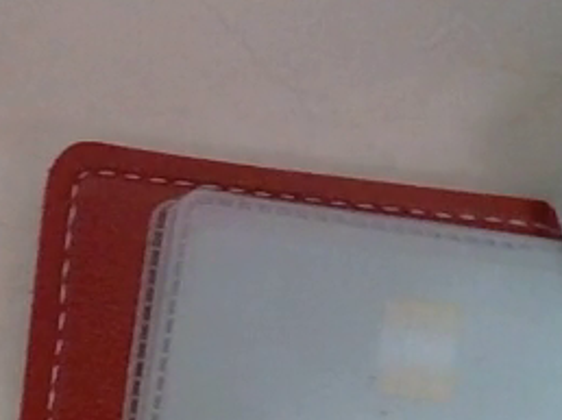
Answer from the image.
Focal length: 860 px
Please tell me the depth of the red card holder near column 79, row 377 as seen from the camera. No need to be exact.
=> 0.09 meters from the camera.
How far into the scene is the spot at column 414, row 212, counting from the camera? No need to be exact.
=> It's 0.11 meters away.
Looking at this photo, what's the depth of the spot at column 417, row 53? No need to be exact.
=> 0.11 meters.
